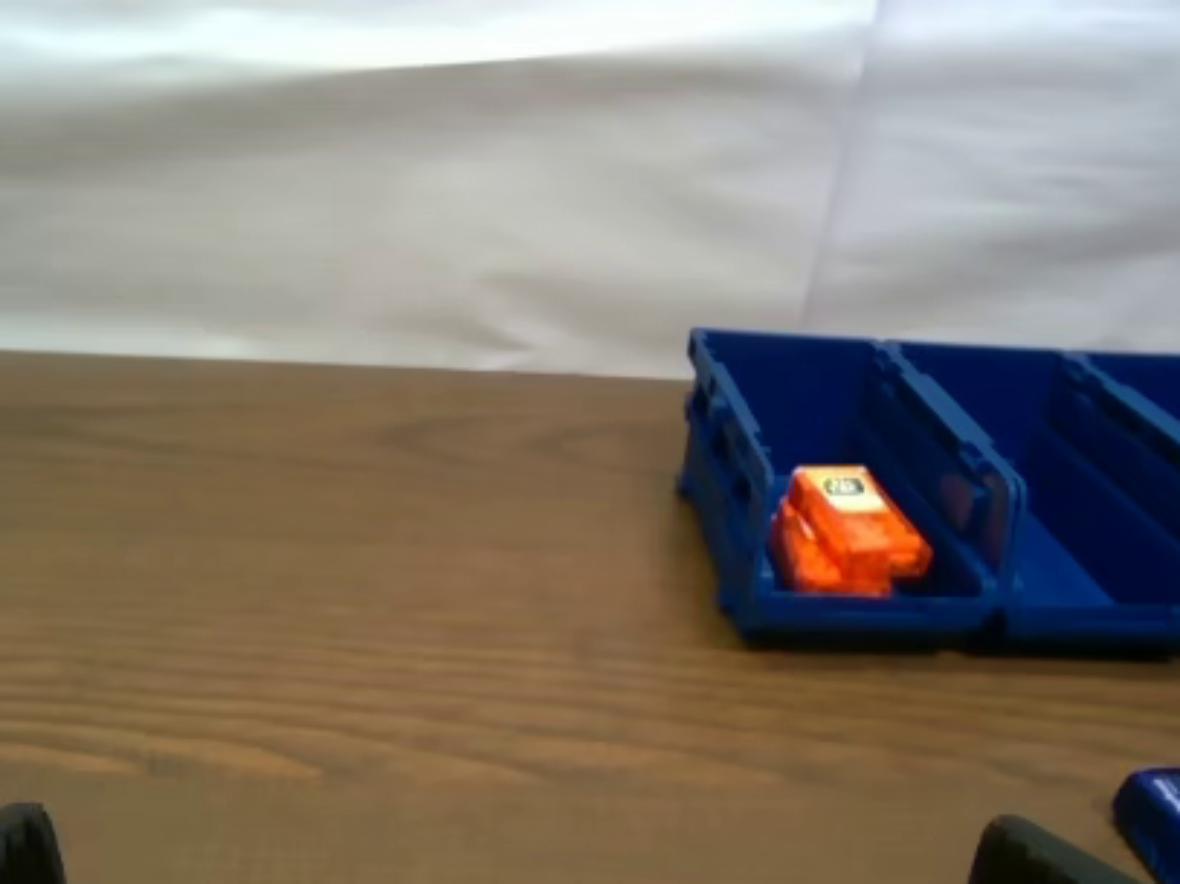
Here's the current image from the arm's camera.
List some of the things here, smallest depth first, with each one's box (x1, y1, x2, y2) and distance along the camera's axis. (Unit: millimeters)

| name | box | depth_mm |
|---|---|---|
| orange packet | [777, 467, 931, 597] | 382 |
| blue plastic bin | [678, 330, 1018, 635] | 475 |

